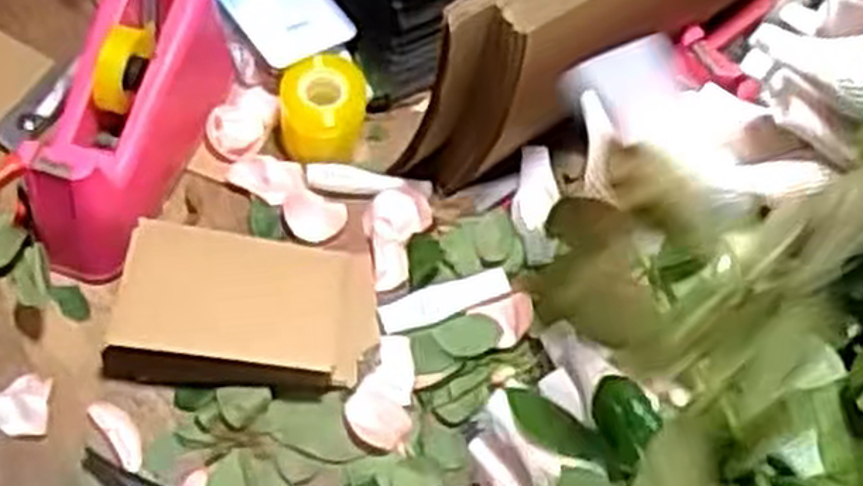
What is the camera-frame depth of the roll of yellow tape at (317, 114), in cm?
77.8
